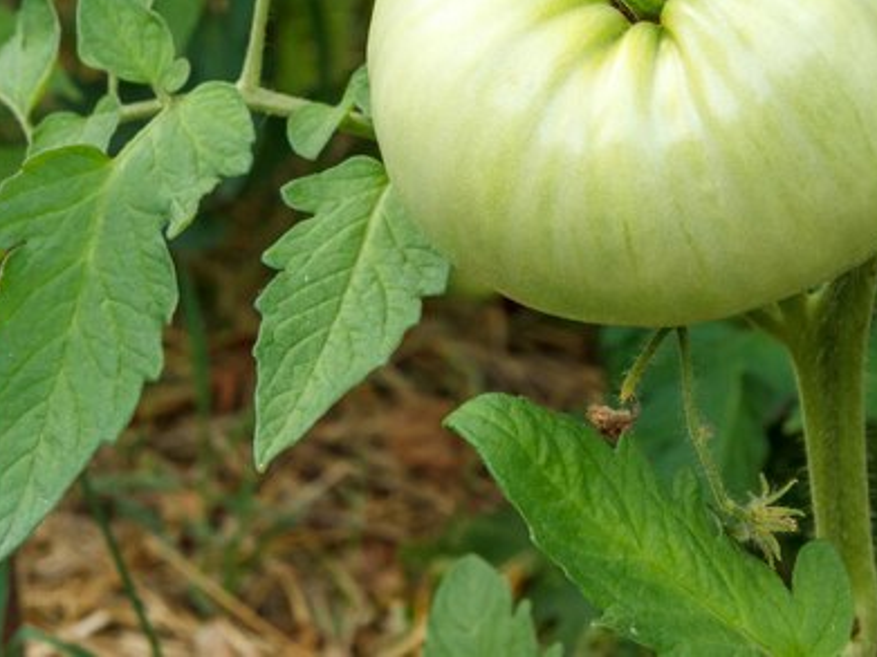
1. Camera-to-tomato leaf at (86, 294) range? Say it as you would aloud.
fifty-four centimetres
2. Report the depth value at the green tomato at (674, 97). Say it as you would aloud.
forty-eight centimetres
3. From the camera, how far is the tomato stem at (734, 512)? Say it as you would aloud.
fifty-four centimetres
4. Give an estimate of the distance between the tomato stem at (734, 512) and the tomato leaf at (86, 294). Say it as you would aloud.
thirteen centimetres
